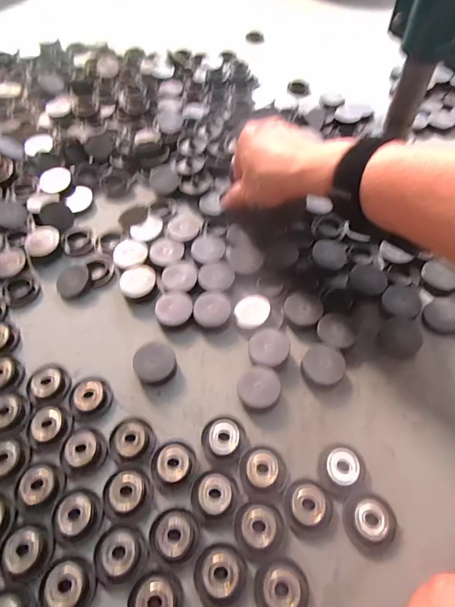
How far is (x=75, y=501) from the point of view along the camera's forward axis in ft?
0.82

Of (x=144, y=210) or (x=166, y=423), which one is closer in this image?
(x=166, y=423)

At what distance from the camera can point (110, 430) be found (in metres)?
0.28

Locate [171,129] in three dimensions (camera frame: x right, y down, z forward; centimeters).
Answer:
(-7.0, -21.8, 47.3)

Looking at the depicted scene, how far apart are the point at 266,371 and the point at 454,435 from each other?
0.470ft

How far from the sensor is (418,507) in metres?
0.25

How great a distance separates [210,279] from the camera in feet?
1.12

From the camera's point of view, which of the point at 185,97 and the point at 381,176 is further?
the point at 185,97

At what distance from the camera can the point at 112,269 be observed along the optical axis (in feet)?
1.19

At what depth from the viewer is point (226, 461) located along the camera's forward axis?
26.4cm

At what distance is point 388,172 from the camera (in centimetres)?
23.3

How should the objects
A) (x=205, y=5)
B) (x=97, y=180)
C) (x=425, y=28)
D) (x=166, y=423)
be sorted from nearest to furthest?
(x=166, y=423) → (x=425, y=28) → (x=97, y=180) → (x=205, y=5)

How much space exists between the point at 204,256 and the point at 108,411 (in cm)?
16.2

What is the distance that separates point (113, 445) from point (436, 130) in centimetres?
52.1

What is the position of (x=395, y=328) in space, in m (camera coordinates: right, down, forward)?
(0.137, 0.020, 0.308)

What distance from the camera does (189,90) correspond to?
0.55 meters

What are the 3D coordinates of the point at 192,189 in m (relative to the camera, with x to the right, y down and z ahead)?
(-0.039, -0.124, 0.414)

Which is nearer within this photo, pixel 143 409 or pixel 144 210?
pixel 143 409

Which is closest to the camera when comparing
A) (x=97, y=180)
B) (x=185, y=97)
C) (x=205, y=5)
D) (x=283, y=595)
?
(x=283, y=595)

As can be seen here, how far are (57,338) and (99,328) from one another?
36 mm

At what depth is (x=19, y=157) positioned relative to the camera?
436 mm

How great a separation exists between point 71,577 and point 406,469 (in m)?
0.23

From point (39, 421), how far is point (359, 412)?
238 mm
